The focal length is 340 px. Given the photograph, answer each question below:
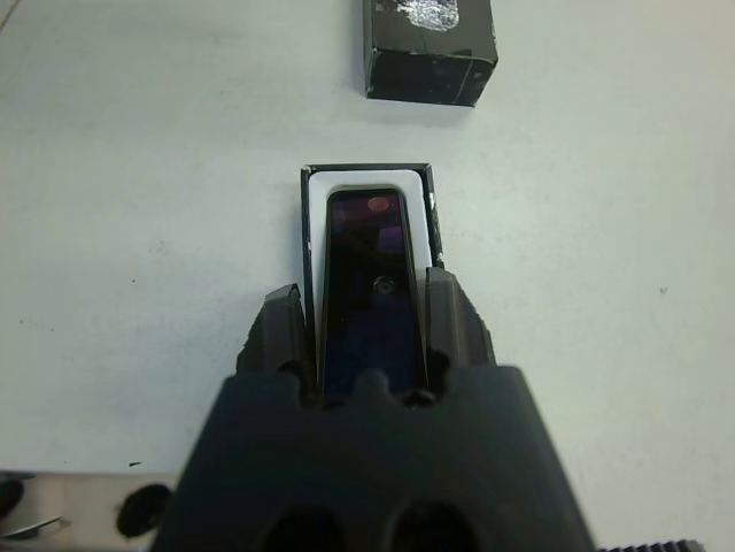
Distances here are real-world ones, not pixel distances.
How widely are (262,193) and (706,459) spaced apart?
21.7cm

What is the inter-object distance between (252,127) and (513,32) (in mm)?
146

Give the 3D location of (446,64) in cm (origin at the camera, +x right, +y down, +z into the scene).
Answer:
(2.8, -9.7, 14.3)

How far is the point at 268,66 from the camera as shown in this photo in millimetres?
154

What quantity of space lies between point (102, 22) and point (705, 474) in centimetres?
32.9

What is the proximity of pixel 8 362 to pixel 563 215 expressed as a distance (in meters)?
0.22

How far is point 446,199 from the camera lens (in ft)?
0.49

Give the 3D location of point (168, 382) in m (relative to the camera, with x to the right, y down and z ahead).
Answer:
(-0.074, 0.031, 0.119)

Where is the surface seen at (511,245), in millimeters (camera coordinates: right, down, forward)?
(57, -22, 148)

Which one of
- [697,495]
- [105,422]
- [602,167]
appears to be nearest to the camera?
[105,422]

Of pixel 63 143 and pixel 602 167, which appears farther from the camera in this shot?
pixel 602 167

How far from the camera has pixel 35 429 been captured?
110mm

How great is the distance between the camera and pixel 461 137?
0.16 m

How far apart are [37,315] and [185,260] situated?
0.05 m

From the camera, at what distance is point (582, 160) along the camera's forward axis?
165 mm

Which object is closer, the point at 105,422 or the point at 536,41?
the point at 105,422

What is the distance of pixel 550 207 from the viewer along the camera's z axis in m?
0.16

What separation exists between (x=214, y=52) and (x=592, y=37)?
0.654 ft

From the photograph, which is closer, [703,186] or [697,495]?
[697,495]

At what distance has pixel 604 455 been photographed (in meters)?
0.13

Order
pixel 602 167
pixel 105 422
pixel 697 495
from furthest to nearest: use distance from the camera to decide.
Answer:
pixel 602 167 > pixel 697 495 > pixel 105 422

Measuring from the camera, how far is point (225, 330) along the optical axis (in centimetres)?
12.6

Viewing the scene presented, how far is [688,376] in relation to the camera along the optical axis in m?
0.15
